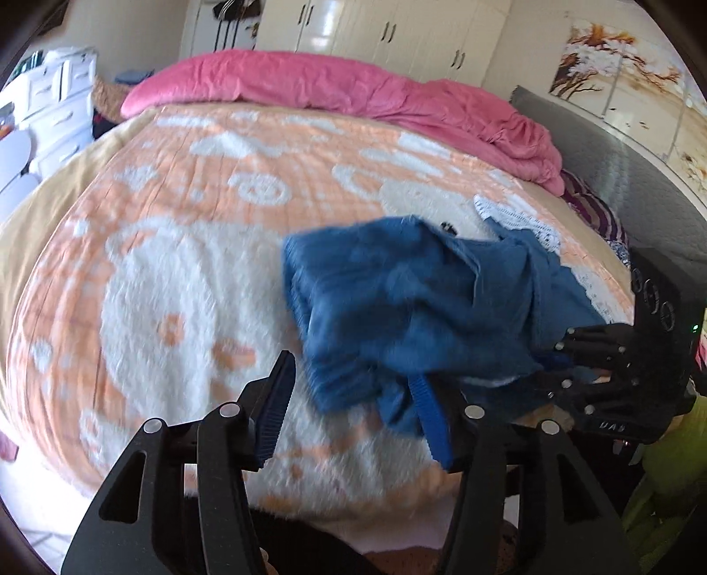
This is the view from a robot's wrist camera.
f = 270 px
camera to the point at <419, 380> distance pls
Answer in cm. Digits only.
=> 10.4
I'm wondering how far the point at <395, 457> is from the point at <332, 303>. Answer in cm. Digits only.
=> 10.2
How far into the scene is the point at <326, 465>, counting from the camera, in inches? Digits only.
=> 5.0
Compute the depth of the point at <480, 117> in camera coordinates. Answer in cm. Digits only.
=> 80.0
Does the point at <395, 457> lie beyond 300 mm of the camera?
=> Nope
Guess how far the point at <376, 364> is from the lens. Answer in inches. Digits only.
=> 5.3
